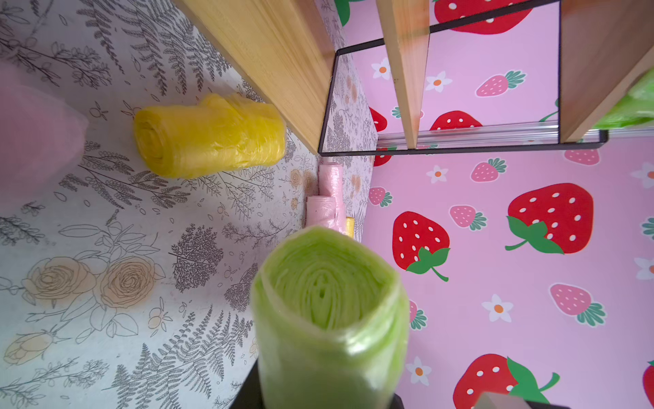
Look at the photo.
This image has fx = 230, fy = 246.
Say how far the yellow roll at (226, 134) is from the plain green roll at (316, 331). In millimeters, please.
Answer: about 176 mm
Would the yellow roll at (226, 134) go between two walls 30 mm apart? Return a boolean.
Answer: false
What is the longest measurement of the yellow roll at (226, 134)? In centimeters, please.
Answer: about 14.3 cm
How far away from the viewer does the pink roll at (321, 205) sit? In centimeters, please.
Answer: about 38.4 cm
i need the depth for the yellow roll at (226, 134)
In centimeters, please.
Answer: about 19.9 cm
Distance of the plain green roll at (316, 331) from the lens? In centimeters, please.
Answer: about 8.3 cm
